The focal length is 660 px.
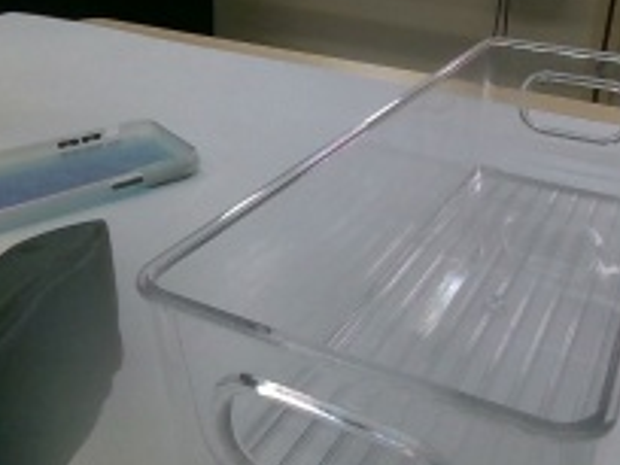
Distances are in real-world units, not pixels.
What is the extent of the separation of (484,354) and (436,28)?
1.445 meters

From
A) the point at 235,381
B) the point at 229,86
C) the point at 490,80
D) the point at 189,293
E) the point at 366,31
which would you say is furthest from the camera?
the point at 366,31

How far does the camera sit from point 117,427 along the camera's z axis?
0.692 feet

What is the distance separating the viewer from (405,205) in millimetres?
273

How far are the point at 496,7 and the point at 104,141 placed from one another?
4.206 feet

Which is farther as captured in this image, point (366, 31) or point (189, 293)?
point (366, 31)

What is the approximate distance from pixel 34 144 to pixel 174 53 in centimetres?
20.4

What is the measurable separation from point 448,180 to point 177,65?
0.986 ft

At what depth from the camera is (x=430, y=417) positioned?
0.117 meters

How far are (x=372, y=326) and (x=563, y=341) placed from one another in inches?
2.76

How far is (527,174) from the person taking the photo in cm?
33.9

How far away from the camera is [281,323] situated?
20.2cm

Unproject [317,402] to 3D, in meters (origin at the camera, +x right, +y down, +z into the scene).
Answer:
(0.002, 0.032, 0.128)

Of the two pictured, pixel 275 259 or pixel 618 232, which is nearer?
pixel 275 259

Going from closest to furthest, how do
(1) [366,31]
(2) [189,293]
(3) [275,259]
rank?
(2) [189,293] → (3) [275,259] → (1) [366,31]

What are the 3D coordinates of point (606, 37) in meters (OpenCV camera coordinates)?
(0.658, -0.431, 1.389)

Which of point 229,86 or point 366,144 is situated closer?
point 366,144

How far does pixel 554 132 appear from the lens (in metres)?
0.329

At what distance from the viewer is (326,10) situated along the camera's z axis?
166.7 centimetres

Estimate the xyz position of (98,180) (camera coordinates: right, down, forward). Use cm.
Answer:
(-10.9, -2.7, 35.7)

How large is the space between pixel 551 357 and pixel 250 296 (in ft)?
0.374

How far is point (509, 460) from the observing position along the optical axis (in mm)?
112

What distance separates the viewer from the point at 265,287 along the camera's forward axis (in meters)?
0.188
